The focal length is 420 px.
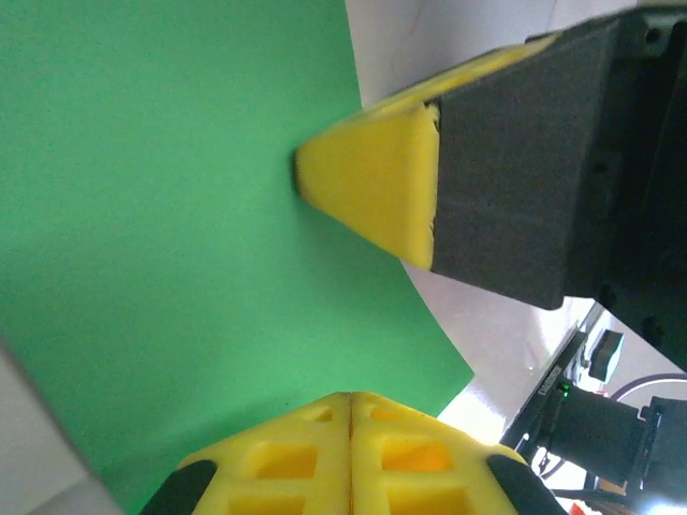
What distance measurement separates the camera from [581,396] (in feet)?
1.137

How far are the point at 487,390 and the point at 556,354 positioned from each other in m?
0.157

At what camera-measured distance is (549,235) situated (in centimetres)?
8.9

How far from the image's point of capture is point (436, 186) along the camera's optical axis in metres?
0.086

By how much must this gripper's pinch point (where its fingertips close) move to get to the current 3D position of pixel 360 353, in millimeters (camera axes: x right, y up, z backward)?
(4, 1, -53)

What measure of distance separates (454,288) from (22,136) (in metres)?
0.165

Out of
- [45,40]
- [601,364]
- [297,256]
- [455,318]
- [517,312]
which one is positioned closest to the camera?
[45,40]

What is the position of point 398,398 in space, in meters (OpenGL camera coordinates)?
(0.023, -0.059, -0.175)

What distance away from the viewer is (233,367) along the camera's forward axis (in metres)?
0.107

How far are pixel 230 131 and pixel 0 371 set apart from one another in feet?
0.202

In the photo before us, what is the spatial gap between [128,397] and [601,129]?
11.5cm

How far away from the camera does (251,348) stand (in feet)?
0.361

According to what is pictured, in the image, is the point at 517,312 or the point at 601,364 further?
the point at 601,364

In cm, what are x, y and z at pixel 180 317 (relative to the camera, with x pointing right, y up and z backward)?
(-3.6, -1.3, -9.3)

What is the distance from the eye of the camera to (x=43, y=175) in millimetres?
69

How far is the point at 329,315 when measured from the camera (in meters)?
0.130

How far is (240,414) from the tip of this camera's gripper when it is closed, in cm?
3.5

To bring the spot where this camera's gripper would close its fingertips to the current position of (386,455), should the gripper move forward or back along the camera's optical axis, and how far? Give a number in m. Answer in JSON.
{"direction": "back", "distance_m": 0.023}

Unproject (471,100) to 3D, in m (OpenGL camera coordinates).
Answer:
(0.024, 0.030, -0.079)

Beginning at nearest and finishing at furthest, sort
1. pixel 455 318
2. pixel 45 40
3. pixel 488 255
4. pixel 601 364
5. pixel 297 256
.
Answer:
pixel 45 40, pixel 488 255, pixel 297 256, pixel 455 318, pixel 601 364

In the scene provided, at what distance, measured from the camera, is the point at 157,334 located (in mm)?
90

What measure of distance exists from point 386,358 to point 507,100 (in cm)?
10.8

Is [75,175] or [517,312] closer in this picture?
[75,175]

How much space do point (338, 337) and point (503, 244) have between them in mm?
65

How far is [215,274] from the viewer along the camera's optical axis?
0.097m

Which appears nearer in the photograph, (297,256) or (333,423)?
(333,423)

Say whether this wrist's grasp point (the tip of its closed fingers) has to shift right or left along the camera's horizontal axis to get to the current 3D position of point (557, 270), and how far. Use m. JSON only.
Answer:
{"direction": "right", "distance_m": 0.045}
